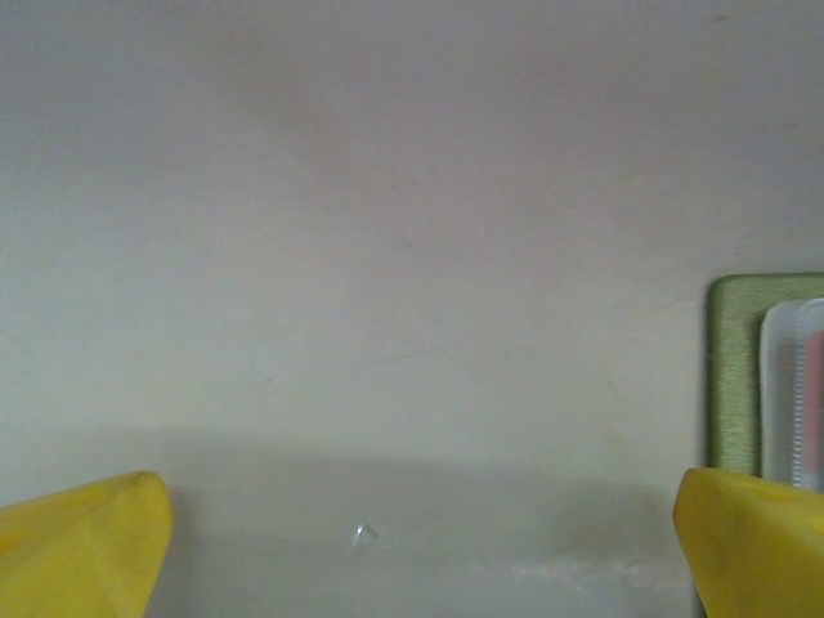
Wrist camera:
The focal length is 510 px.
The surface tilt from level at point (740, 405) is 5°.
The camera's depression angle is 88°.
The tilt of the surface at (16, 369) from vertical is 90°.
